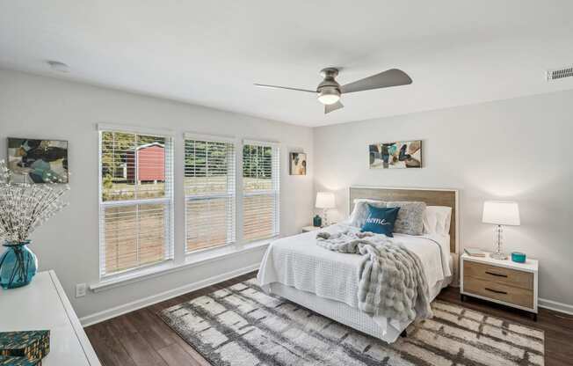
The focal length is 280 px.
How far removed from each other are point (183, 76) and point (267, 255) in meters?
2.07

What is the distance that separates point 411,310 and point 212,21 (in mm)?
2665

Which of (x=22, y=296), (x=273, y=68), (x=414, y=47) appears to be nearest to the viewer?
(x=22, y=296)

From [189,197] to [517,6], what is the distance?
11.4ft

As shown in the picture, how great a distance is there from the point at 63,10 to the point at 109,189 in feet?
6.18

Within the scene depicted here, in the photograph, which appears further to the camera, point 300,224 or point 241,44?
point 300,224

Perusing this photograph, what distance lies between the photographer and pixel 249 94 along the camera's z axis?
318cm

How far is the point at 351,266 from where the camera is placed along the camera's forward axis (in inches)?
100

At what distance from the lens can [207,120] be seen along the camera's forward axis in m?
3.78

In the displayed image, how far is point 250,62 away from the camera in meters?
2.29

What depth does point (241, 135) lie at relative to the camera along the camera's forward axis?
4176 mm

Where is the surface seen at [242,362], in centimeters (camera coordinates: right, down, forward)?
(-35, 144, 225)

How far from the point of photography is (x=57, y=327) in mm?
1261

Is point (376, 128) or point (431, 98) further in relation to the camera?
point (376, 128)

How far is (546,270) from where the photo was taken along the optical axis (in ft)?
10.4

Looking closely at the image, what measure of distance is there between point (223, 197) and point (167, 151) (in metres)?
1.01

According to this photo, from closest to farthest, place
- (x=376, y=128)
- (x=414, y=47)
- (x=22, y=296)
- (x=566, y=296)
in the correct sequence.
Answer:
(x=22, y=296) → (x=414, y=47) → (x=566, y=296) → (x=376, y=128)

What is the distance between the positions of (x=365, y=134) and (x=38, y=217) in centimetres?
422

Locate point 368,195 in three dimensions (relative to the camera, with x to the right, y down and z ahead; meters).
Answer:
(1.34, 0.21, 4.59)

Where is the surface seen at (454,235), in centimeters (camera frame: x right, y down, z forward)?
(224, 70, 374)

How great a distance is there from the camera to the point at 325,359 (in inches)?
89.3

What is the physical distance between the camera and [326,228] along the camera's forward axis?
13.1ft

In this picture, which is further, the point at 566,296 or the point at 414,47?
the point at 566,296
